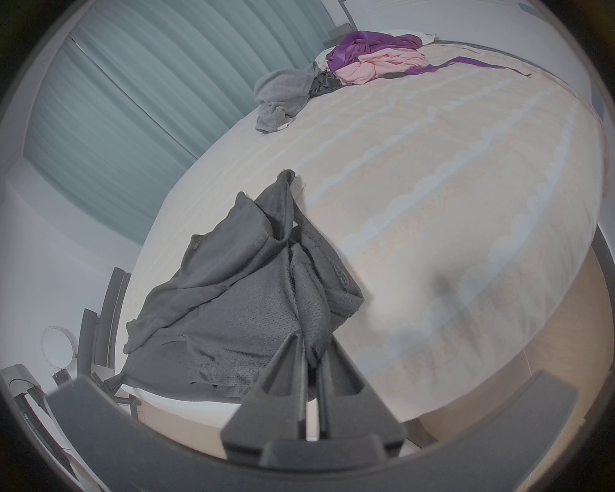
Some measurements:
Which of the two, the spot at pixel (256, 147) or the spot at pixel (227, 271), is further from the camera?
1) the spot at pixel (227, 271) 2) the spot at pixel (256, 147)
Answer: 2
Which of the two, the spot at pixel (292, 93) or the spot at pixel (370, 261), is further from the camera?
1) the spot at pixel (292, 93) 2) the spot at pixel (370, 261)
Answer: 1
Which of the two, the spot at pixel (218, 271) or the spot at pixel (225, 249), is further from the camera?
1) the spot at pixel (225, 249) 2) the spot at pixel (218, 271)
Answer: 1
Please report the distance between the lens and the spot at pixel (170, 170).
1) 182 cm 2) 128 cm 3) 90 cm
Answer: 2
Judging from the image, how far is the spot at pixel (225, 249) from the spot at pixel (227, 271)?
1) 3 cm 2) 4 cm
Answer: 2
